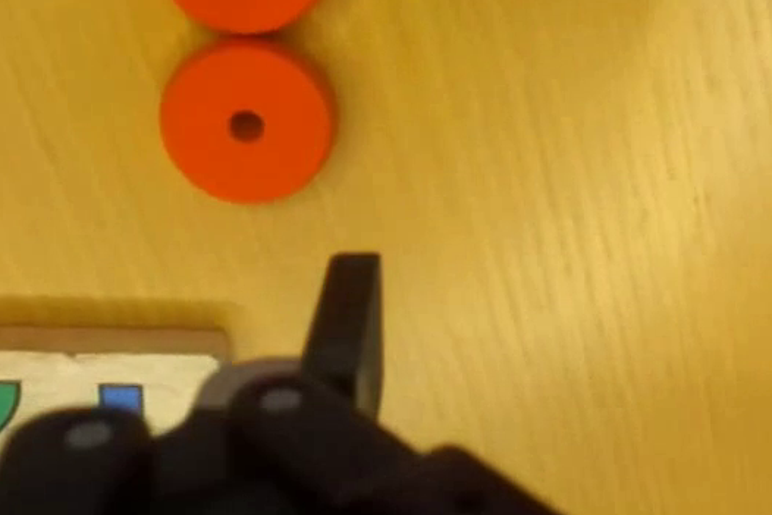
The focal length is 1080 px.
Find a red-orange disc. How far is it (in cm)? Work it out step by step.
Location: (248, 103)
Edges: (172, 77), (320, 166)
Apparent size = sqrt((320 - 172)^2 + (166 - 77)^2) = 173 px
True size: about 3.6 cm
Depth = focal length * true size / apparent size = 1080 * 3.6 / 173 = 22.5 cm
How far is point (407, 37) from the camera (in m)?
0.24
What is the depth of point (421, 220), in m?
0.25
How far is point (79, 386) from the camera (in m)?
0.25
